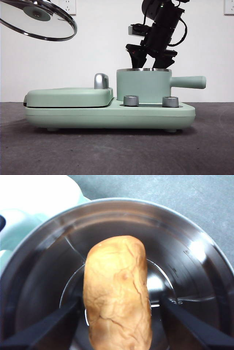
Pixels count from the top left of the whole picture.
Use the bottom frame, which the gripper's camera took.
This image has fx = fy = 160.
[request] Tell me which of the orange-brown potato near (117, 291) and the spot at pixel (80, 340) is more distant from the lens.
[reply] The spot at pixel (80, 340)
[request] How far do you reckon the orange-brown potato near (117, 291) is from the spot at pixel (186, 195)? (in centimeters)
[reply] 24.1 centimetres
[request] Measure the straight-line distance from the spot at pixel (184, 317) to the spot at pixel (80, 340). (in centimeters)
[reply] 8.7 centimetres
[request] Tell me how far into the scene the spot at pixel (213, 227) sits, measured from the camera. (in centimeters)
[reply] 25.9 centimetres
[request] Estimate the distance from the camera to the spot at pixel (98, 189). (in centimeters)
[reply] 27.7 centimetres
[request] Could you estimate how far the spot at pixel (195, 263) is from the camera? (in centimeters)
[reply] 11.3 centimetres
